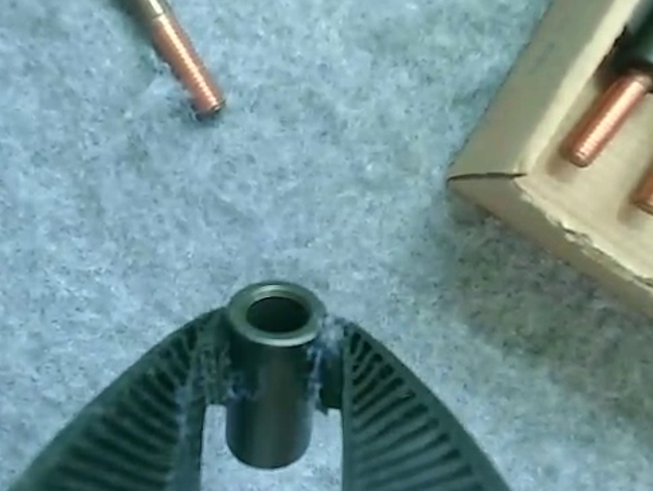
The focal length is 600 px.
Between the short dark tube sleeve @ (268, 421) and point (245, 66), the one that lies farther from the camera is point (245, 66).
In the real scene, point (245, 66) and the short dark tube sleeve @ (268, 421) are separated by 0.104 m, point to point.
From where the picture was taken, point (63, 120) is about 0.171 m away.
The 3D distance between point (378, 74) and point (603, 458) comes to 0.138 m.
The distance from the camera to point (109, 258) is 0.176 m.
